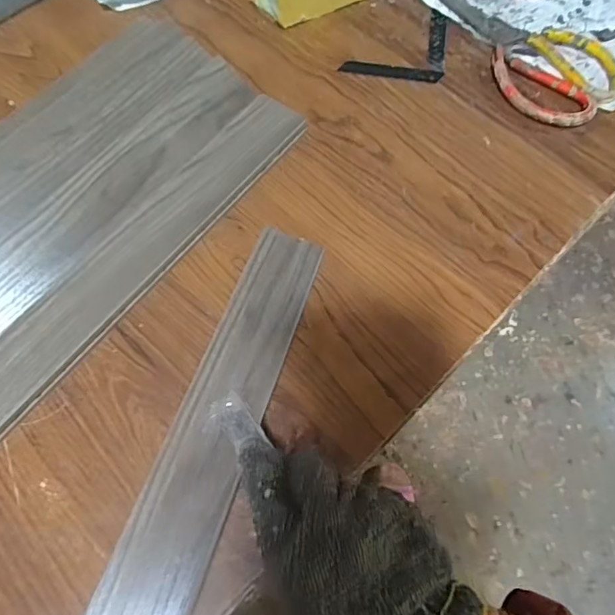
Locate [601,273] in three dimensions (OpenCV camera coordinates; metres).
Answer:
(0.826, -0.097, 1.391)

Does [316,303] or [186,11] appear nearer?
[316,303]

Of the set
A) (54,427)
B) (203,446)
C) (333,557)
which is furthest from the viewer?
(54,427)

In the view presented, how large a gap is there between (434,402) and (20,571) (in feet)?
3.35

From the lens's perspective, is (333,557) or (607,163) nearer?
(333,557)

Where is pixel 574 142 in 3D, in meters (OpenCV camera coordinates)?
(0.244, -0.151, 0.445)

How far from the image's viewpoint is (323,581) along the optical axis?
0.23m

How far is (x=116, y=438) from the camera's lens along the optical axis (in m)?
0.34

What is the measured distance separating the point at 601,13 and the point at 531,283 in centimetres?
34.5

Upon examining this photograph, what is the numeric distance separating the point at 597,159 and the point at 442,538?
91.6 centimetres

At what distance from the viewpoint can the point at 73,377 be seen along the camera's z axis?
1.163 feet

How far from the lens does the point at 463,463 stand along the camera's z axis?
1.17 metres

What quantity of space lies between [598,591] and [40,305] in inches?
47.53

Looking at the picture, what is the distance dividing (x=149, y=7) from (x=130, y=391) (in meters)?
0.41

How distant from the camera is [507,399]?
48.76 inches

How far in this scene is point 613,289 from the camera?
137.0 centimetres

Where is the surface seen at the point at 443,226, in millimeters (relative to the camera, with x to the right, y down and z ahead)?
(112, -67, 406)

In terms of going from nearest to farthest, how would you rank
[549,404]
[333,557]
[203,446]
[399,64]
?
[333,557] → [203,446] → [399,64] → [549,404]

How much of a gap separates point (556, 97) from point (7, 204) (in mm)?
485

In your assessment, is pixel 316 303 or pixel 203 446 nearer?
pixel 203 446

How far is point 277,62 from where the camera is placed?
0.48 m

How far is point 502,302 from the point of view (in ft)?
1.24

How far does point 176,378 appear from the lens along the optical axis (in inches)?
13.97
